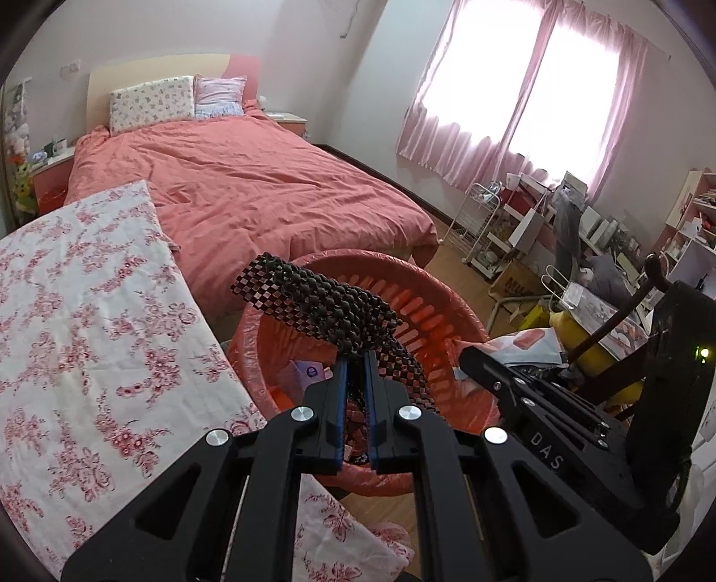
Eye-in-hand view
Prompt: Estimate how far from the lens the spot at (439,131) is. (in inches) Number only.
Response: 81.4

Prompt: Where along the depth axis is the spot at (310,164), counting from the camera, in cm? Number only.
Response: 123.3

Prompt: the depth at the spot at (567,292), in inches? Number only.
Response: 28.8

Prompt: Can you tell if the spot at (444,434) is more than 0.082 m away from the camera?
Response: no

